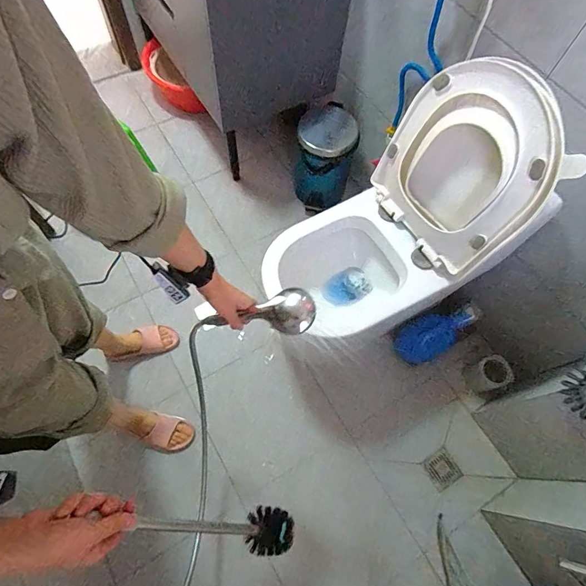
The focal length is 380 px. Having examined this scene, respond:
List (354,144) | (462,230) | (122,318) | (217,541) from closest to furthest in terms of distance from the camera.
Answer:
(462,230)
(217,541)
(122,318)
(354,144)

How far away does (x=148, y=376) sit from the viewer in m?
1.255

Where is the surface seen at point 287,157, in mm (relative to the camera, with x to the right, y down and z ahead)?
(-26, -572, 1599)

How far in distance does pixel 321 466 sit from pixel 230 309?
804 mm

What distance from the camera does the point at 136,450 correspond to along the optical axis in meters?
1.192

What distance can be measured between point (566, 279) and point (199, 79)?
139.2 cm

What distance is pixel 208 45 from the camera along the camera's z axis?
1.300m

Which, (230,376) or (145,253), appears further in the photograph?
(230,376)

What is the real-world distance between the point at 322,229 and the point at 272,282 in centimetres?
21.9

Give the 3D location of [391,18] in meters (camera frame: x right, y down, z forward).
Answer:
(0.290, -0.809, 1.131)

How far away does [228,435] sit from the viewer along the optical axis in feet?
4.030

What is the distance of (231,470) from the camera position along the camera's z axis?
1.171 m

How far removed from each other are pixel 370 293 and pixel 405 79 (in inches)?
25.79

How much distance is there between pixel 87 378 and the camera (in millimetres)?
793

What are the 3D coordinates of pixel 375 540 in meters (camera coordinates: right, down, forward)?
(0.247, 0.748, 1.125)

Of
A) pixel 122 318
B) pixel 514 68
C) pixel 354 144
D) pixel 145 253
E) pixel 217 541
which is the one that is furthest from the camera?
pixel 354 144

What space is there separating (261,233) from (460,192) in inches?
34.52

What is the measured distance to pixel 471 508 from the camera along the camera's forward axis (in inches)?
46.00

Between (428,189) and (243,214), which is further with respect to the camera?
(243,214)

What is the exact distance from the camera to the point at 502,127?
749 mm

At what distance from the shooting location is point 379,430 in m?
1.264

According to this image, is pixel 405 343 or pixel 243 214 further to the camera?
pixel 243 214

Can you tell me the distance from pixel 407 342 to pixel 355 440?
0.377 meters
